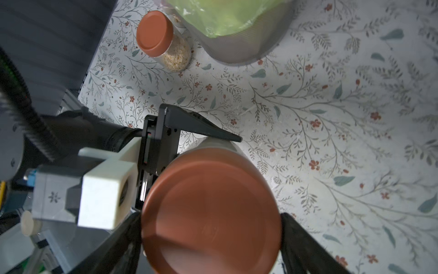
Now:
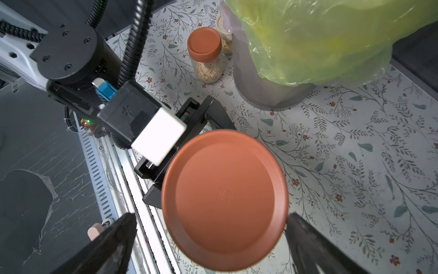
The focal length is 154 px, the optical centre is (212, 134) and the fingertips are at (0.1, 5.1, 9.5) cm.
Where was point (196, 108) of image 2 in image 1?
[155, 125]
